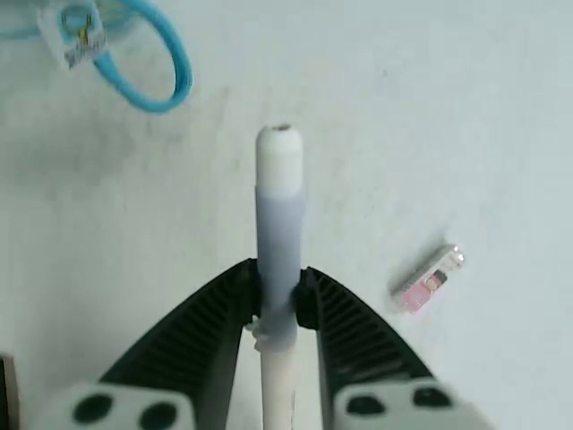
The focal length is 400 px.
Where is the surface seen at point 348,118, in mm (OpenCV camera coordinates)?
(42, -75, 312)

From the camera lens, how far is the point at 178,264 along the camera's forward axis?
0.292 meters

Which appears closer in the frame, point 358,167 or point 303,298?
point 303,298

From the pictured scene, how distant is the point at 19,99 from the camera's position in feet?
0.969

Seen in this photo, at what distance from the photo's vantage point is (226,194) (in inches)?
11.76

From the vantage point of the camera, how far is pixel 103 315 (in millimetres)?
285

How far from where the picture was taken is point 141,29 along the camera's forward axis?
0.309 metres

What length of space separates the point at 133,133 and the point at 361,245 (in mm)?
188

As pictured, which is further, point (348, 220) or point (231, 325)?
point (348, 220)

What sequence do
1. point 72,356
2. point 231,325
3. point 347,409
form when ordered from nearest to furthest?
1. point 347,409
2. point 231,325
3. point 72,356

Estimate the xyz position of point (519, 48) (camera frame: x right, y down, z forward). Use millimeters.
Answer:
(182, -135, 327)

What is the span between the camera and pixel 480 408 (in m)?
0.295

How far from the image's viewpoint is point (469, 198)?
0.310 metres

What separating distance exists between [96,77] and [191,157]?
9.3 centimetres

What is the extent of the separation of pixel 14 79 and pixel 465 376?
1.301ft

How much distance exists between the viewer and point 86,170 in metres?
0.294

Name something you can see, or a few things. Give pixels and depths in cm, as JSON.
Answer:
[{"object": "white pen", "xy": [278, 198], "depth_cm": 11.9}]

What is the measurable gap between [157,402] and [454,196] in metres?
0.282
